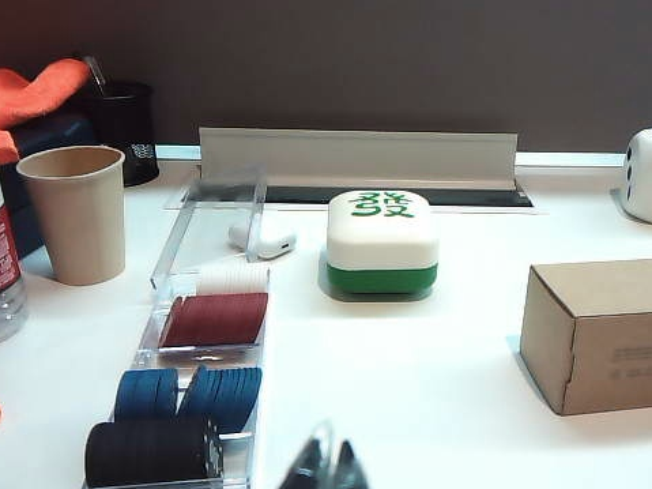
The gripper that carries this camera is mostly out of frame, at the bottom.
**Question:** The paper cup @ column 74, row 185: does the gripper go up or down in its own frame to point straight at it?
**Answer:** In the gripper's frame, the vertical direction toward the paper cup @ column 74, row 185 is down.

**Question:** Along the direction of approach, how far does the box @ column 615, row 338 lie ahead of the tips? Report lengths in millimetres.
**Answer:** The axial distance from the jaws to the box @ column 615, row 338 is 211 millimetres.

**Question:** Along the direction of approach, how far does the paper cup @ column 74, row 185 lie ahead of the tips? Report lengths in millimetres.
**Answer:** The axial distance from the jaws to the paper cup @ column 74, row 185 is 337 millimetres.

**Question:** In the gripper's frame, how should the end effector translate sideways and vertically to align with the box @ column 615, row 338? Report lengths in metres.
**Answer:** Aligning the claw with the box @ column 615, row 338 in the end effector's frame takes 0.137 metres to the right and 0.150 metres down.

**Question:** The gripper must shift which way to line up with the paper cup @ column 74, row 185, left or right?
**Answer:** The lateral correction needed for the paper cup @ column 74, row 185 is to the left.

